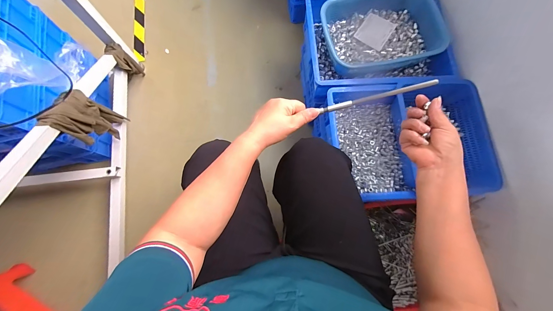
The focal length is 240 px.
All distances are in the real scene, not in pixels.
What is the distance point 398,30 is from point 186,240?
0.823 m

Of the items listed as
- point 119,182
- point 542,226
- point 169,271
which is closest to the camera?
point 169,271

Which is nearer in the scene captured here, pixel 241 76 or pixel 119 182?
pixel 119 182

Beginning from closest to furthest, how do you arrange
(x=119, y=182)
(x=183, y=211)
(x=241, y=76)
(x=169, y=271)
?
(x=169, y=271) < (x=183, y=211) < (x=119, y=182) < (x=241, y=76)

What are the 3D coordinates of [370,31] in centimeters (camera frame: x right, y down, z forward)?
(28.2, -37.5, 72.2)

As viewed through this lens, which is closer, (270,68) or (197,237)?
(197,237)

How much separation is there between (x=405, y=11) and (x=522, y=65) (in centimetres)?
36.9

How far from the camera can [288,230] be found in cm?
49.5

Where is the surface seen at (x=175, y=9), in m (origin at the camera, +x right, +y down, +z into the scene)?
(-0.453, -0.655, 1.072)

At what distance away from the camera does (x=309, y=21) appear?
71.8 cm

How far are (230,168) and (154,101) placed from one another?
2.478 ft

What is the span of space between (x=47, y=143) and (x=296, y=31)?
1014mm

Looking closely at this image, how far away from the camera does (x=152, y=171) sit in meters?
0.970

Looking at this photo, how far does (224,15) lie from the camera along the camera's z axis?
3.543 ft

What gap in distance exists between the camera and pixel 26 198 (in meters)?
0.767

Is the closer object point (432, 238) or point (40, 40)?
point (432, 238)

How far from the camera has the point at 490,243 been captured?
0.666 meters

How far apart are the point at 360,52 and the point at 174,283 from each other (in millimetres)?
733

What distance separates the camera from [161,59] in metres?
1.020

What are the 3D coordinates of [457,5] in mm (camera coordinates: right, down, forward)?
(537, -445, 710)

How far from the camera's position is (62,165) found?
82.5 centimetres

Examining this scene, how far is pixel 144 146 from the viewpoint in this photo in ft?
3.125

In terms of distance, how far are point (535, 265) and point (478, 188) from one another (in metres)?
0.207
